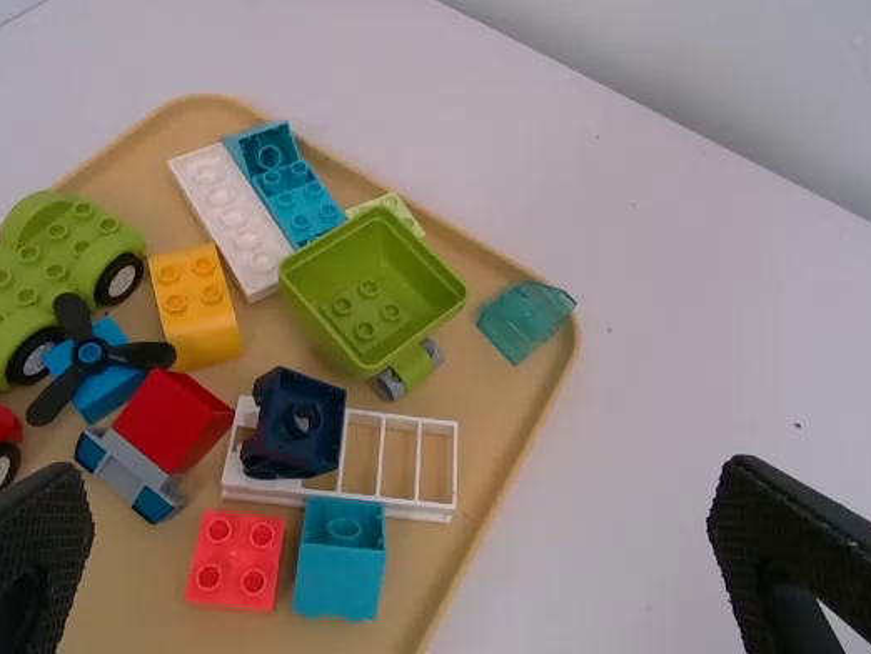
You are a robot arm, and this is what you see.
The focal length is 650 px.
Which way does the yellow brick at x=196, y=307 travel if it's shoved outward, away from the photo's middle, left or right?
left
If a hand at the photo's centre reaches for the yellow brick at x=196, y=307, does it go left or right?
left
